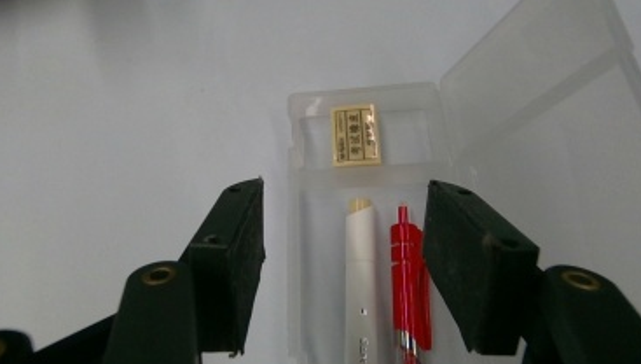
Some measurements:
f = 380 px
<question>Work out how far pixel [282, 291] is from the camera's viewpoint. (in centimeters)</question>
<answer>16.9 cm</answer>
<question>the depth at pixel [430, 174] (centimeters)?</question>
<answer>18.4 cm</answer>
<question>checking depth order, pixel [303, 347] or pixel [549, 111] nearer the camera?</question>
<answer>Pixel [303, 347]</answer>
<question>How distant is pixel [468, 301] from pixel [282, 291] (centimeters)?</question>
<answer>10.4 cm</answer>
<question>How much distance lies between pixel [21, 252] and pixel [430, 174], point to point (centimeters)?</question>
<answer>20.8 cm</answer>
<question>What's the camera depth reading for pixel [468, 301] (centimeters)?</question>
<answer>8.0 cm</answer>
<question>Which is farther from the spot the photo was taken from, pixel [544, 289] or pixel [21, 252]?</question>
<answer>Pixel [21, 252]</answer>
<question>Compute the norm of the vector from pixel [303, 347] to pixel [544, 289]. (in centimeters)</question>
<answer>11.3 cm</answer>
